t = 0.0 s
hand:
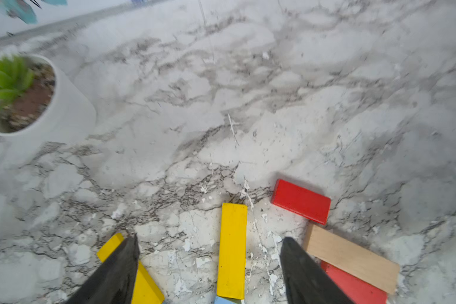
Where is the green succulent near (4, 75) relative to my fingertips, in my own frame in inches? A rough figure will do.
left 8, then up 2, then forward 5
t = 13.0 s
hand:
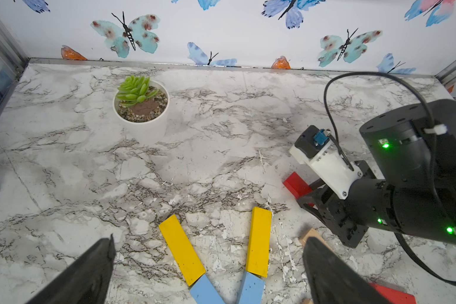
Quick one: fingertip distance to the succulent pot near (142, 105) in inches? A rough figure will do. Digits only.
11
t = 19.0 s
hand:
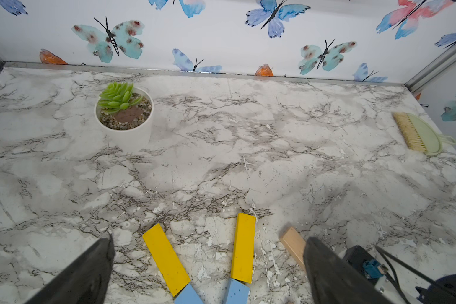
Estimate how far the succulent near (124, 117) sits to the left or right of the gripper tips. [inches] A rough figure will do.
left 5
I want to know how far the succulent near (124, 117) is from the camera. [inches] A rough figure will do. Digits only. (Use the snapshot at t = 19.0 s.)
13
